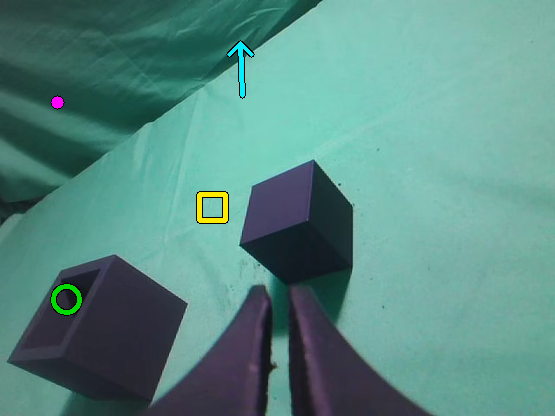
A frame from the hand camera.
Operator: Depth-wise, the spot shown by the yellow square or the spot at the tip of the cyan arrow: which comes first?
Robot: spot shown by the yellow square
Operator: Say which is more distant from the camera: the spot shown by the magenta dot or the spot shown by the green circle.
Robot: spot shown by the magenta dot
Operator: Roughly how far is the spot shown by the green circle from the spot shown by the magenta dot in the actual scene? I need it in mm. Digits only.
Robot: 545
